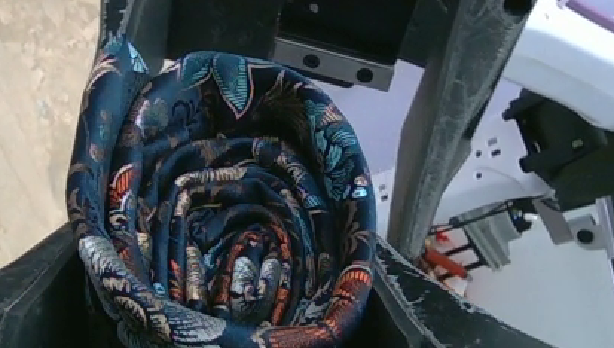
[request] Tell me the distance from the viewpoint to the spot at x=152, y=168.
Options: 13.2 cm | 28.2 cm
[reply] 13.2 cm
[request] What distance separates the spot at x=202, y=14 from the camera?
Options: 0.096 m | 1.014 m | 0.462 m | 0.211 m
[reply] 0.211 m
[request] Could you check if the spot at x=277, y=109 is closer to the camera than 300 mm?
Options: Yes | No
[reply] Yes
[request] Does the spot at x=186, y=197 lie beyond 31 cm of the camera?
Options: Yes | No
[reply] No
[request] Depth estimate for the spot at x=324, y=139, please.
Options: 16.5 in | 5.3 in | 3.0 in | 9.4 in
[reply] 5.3 in
